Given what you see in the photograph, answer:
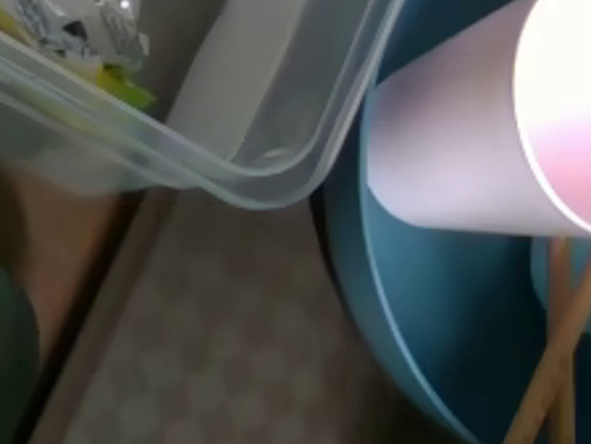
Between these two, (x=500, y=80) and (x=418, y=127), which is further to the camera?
(x=418, y=127)

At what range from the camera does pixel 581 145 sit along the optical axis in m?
0.295

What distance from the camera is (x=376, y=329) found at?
27.7 cm

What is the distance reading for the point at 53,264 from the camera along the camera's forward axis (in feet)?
0.843

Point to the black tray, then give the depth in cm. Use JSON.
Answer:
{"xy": [6, 395], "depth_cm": 24.1}

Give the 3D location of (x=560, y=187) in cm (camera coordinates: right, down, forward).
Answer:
(7.9, -1.0, 29.0)

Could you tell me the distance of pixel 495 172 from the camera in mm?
256

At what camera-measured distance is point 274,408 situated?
0.294 m

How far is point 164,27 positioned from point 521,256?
0.167 metres

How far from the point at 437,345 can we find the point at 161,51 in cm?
14.6

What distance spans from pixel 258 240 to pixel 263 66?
76 millimetres

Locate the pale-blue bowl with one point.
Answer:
(408, 313)

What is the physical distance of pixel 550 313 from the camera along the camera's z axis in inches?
12.07

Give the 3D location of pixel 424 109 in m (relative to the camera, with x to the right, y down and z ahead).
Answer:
(0.037, -0.034, 0.277)

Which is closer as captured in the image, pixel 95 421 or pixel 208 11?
pixel 95 421

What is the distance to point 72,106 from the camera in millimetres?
166

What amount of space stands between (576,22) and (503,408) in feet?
0.459

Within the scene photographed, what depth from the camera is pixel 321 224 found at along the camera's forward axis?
0.312 m

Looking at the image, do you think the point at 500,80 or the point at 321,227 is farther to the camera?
the point at 321,227
